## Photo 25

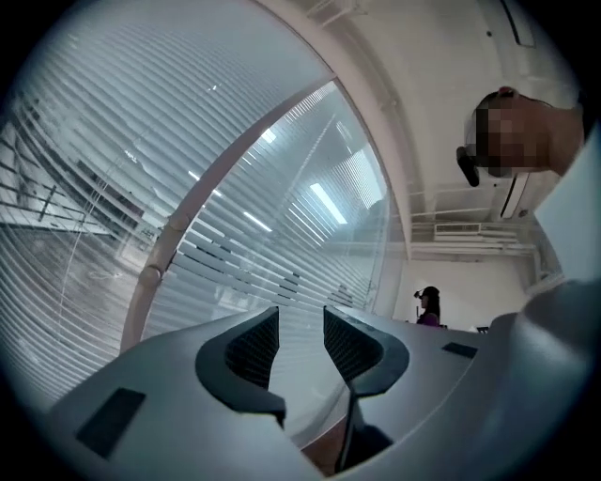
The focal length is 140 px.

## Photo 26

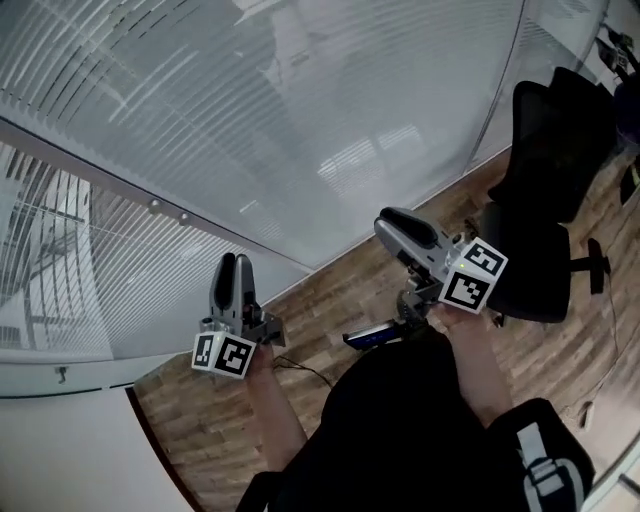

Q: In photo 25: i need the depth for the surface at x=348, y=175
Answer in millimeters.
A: Around 526 mm.
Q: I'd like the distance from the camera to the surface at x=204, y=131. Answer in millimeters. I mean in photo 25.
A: Around 175 mm.
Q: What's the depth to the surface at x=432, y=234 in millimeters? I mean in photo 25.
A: Around 1963 mm.
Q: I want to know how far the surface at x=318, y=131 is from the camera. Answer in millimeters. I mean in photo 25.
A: Around 392 mm.
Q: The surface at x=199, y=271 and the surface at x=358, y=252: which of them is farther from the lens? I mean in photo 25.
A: The surface at x=358, y=252.
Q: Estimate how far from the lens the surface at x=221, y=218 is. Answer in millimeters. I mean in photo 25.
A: Around 214 mm.
